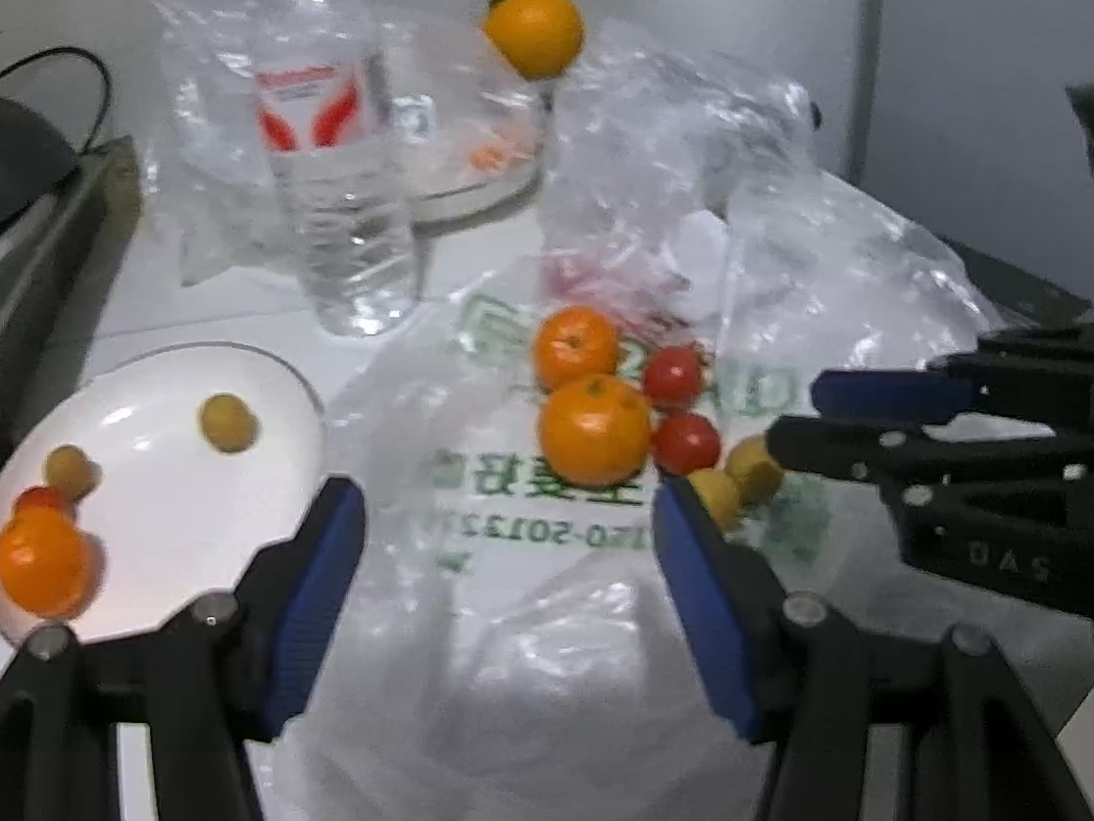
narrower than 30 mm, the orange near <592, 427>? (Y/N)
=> N
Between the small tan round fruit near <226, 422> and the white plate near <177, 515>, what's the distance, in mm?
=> approximately 48 mm
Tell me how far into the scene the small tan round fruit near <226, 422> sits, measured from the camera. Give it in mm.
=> approximately 243 mm
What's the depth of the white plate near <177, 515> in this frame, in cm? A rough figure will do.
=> approximately 22 cm
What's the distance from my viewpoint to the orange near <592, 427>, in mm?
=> approximately 216 mm
